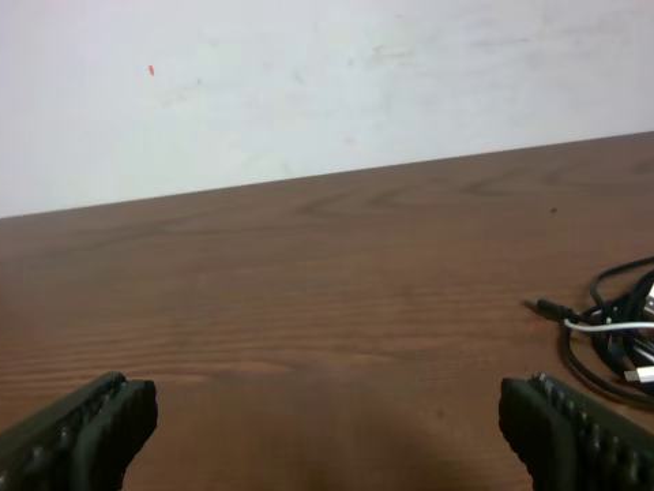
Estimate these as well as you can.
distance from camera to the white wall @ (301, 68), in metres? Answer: 0.541 m.
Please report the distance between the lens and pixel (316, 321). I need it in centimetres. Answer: 36.3 cm.
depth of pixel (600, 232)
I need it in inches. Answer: 16.1 in.
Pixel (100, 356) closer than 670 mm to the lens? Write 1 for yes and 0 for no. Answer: 1
